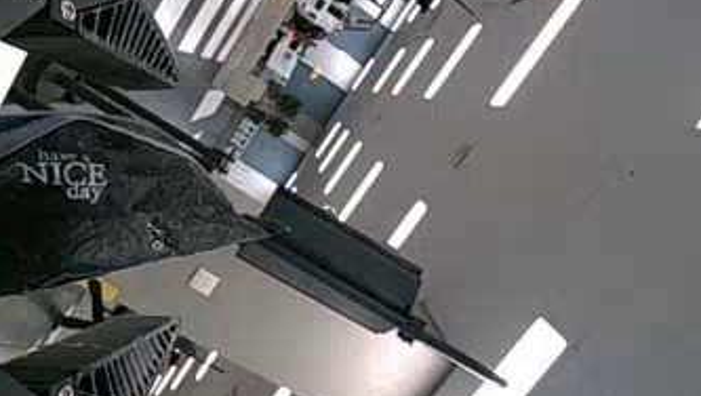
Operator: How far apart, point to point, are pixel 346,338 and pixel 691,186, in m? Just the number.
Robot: 1.83
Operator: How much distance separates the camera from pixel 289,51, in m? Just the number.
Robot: 8.70
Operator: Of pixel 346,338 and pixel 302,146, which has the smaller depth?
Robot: pixel 346,338
